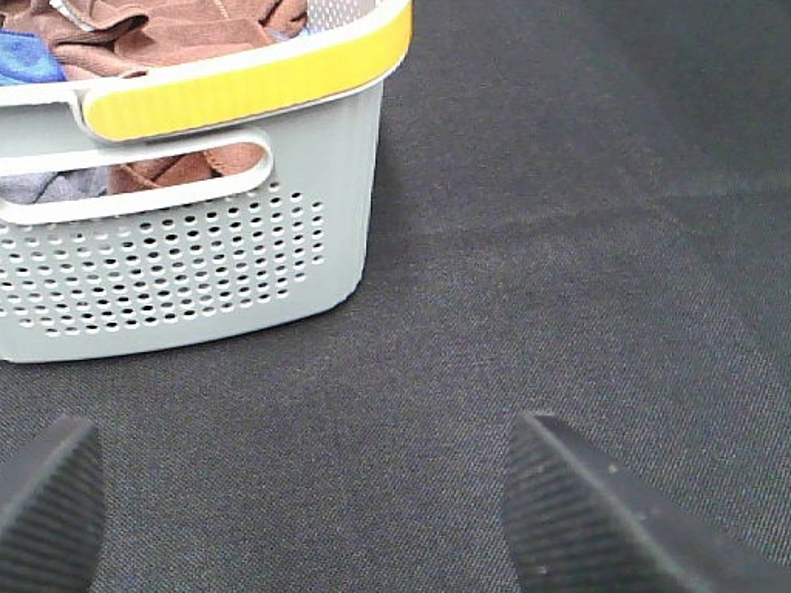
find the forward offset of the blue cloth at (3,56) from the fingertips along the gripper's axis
15.8 inches
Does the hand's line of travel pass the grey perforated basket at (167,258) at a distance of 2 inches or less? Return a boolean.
False
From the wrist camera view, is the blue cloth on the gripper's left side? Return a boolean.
True
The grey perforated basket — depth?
14.5 inches
